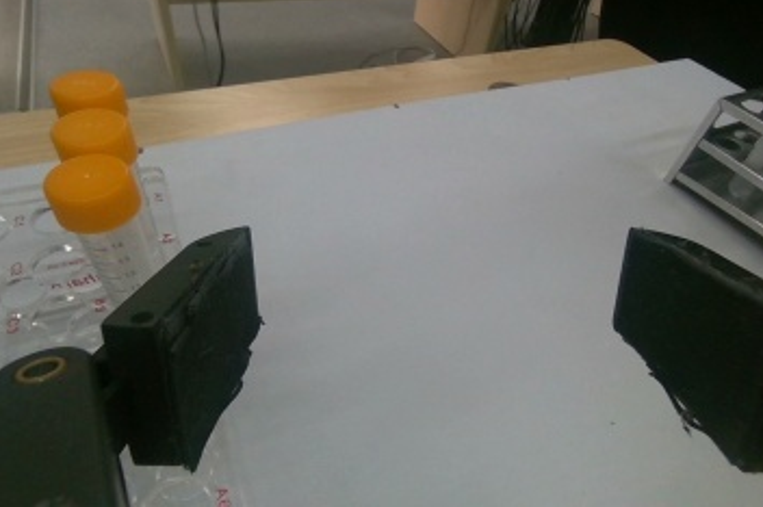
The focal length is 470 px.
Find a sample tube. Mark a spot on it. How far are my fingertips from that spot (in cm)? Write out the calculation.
Where the fingertips would meet: at (429, 255), depth ≈ 11.2 cm
Sample tube: at (89, 185), depth ≈ 12.0 cm
Forward = object depth - fingertip depth = 12.0 - 11.2 = 0.8 cm
Right of the fingertips ≈ -8.6 cm
Down from the fingertips ≈ -1.8 cm
Total distance = √(forward² + right² + down²) = √(0.8² + (-8.6)² + (-1.8)²) = 8.8 cm
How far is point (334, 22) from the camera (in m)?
2.14
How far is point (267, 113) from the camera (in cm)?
40.3
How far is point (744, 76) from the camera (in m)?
1.03
